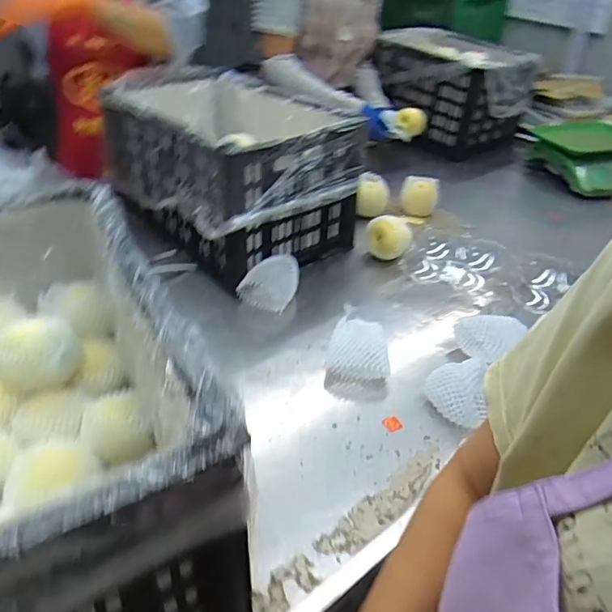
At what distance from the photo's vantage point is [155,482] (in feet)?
1.01

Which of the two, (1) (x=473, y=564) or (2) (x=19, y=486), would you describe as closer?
(1) (x=473, y=564)

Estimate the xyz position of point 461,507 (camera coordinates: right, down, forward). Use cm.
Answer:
(11.2, 14.5, 36.2)

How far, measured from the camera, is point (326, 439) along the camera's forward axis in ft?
2.30

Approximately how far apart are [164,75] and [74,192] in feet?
2.05

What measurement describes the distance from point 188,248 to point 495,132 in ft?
3.73

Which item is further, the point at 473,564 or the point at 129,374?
the point at 129,374

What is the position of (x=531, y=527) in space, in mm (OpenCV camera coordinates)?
(112, 110, 249)

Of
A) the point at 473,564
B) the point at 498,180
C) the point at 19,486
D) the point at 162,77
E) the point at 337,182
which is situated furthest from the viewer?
the point at 498,180

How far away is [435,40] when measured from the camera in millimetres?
1642

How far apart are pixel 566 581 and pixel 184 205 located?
2.979 feet

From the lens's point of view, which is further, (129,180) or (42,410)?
(129,180)

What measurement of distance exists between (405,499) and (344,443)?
11.2 centimetres

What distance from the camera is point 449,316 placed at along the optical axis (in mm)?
939

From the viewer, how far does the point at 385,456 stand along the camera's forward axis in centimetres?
67.9

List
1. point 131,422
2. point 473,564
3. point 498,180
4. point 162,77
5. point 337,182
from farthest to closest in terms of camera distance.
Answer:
point 498,180 → point 162,77 → point 337,182 → point 131,422 → point 473,564

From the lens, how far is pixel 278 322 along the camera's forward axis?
94.0 centimetres

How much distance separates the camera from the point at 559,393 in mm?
259

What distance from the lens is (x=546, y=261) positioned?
1034mm

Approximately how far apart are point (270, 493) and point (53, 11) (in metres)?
1.00

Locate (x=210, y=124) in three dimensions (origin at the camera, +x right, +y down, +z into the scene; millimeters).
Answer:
(-236, -447, 1240)

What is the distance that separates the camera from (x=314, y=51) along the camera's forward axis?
1543 millimetres

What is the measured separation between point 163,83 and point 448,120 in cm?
90.4
